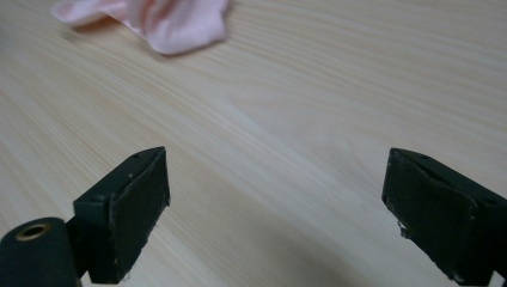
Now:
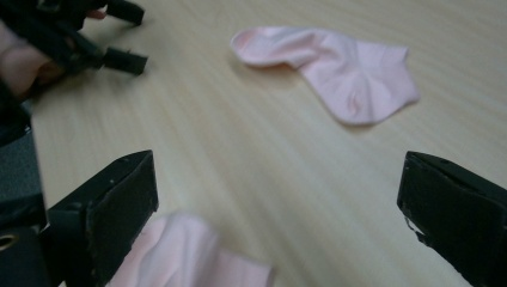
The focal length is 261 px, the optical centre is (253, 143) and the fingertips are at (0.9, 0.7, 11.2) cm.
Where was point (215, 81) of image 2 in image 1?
[49, 50]
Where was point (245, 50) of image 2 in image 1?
[70, 15]
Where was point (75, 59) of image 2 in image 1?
out of view
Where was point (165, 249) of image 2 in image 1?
out of view
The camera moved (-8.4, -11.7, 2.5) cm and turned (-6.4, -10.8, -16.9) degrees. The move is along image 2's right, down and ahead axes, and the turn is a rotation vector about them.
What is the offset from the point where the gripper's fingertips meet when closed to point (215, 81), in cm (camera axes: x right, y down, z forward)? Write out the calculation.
Same point in image 1: (49, 50)
Lens distortion: small
Corrected for the turn = (49, 50) rotated by (6.4, 10.8, 16.9) degrees = (146, -18)
Disparity in y = -18 - 81 = -99 px
Pixels from centre = -18 - 143 = -161 px
Depth = (focal length · move down - pixels from centre · move ahead) / disparity = (261 · (-11.7) - (-161) · 2.5) / (-99) = (-3053.7 - (-402.5)) / (-99) = -2651.2 / (-99) = 26.8 cm
Right of the camera = (x - centre x) · depth / focal length = (215 - 253) · 26.8 / 261 = -3.9 cm
Down from the camera = (y - centre y) · depth / focal length = (81 - 143) · 26.8 / 261 = -6.4 cm
From the fingertips = (right, down, depth) - fingertips = (-3.9, -6.4, 26.8) - (0.9, 0.7, 11.2) = (-4.8, -7.1, 15.6) cm
Would the fingertips close on that exact spot? no
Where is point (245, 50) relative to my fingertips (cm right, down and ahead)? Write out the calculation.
Same point in image 1: (70, 15)
Lens distortion: small
Corrected for the turn = (70, 15) rotated by (6.4, 10.8, 16.9) degrees = (171, -50)
Disparity in y = -50 - 50 = -100 px
Pixels from centre = -50 - 143 = -193 px
Depth = (focal length · move down - pixels from centre · move ahead) / disparity = (261 · (-11.7) - (-193) · 2.5) / (-100) = (-3053.7 - (-482.5)) / (-100) = -2571.2 / (-100) = 25.7 cm
Right of the camera = (x - centre x) · depth / focal length = (245 - 253) · 25.7 / 261 = -0.8 cm
Down from the camera = (y - centre y) · depth / focal length = (50 - 143) · 25.7 / 261 = -9.2 cm
From the fingertips = (right, down, depth) - fingertips = (-0.8, -9.2, 25.7) - (0.9, 0.7, 11.2) = (-1.7, -9.9, 14.5) cm
Would the fingertips close on that exact spot? no
